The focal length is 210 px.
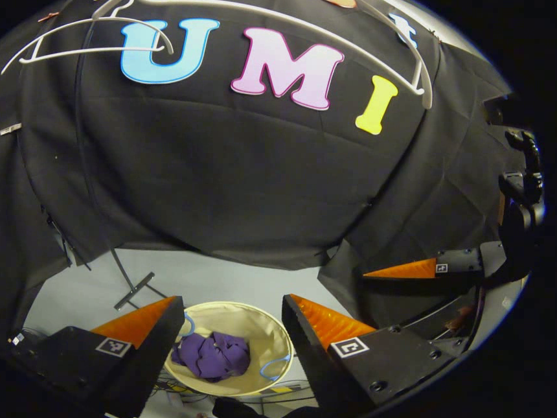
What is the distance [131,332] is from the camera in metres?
0.074

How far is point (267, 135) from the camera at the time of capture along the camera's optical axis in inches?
26.02

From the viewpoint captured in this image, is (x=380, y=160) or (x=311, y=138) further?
(x=380, y=160)

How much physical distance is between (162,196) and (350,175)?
786 millimetres

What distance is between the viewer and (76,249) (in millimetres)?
736

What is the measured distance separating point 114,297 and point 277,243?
973mm

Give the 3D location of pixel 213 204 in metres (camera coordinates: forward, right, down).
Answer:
(0.800, -0.260, -0.020)

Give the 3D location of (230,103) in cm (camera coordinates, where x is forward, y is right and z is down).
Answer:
(55.7, -13.2, -37.6)

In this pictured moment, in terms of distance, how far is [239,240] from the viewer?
3.175 ft

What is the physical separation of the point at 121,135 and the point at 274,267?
0.999m

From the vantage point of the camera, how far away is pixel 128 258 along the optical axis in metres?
0.920

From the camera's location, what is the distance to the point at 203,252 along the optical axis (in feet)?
3.458

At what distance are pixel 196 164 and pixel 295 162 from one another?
36.0 centimetres

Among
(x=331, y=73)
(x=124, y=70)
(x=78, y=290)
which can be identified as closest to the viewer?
(x=124, y=70)

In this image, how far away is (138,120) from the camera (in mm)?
502

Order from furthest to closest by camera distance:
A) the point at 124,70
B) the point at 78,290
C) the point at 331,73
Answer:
the point at 78,290 > the point at 331,73 > the point at 124,70

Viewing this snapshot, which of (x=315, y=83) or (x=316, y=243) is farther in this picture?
(x=316, y=243)

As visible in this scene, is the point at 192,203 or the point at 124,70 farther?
the point at 192,203

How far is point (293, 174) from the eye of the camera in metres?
0.790

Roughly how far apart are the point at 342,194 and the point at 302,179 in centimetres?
23.2

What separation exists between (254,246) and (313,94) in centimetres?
81.3

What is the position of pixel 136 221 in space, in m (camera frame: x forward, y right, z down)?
(0.777, -0.638, 0.069)

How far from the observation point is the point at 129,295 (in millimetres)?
776
